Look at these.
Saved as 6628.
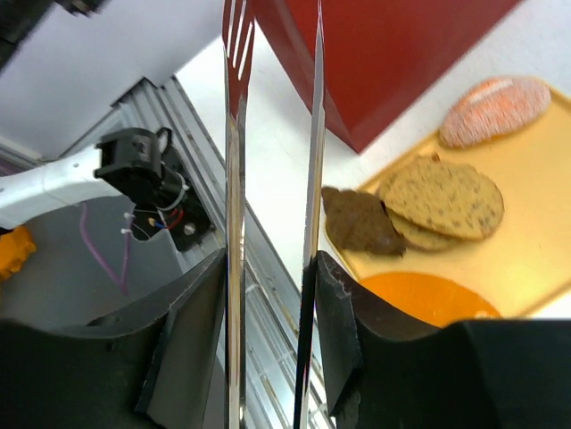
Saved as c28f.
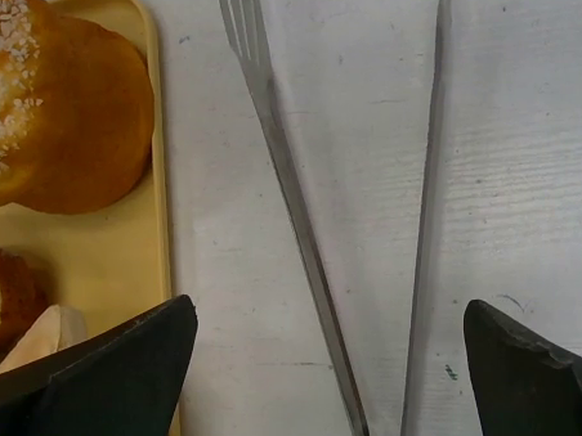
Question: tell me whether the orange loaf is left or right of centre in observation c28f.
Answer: Left

